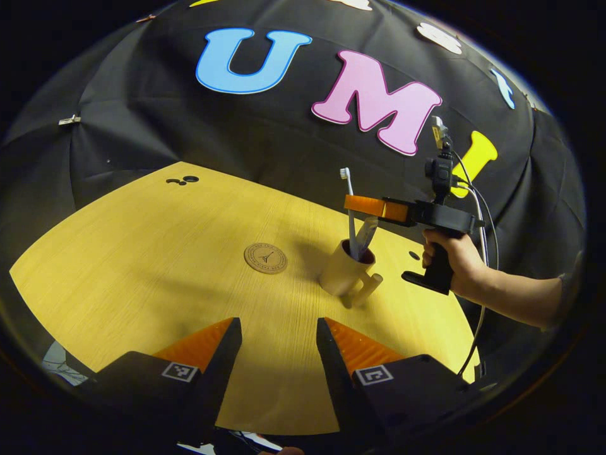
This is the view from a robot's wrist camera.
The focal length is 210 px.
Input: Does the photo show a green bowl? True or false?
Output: false
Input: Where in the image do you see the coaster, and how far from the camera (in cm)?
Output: 265,258, 39.3 centimetres
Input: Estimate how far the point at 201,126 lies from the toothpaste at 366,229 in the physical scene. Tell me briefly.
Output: 61.1 centimetres or so.
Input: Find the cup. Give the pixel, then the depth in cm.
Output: 343,273, 34.6 centimetres
